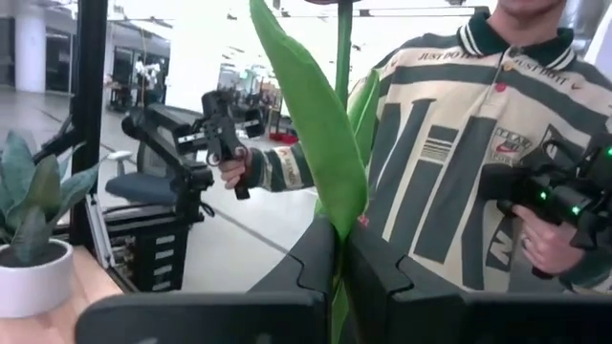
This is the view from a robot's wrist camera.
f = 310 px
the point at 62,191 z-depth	49 cm
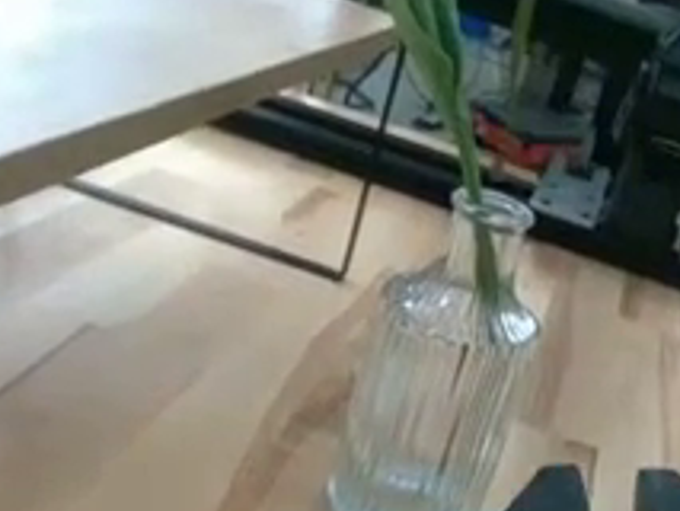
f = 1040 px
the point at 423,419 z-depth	39 cm
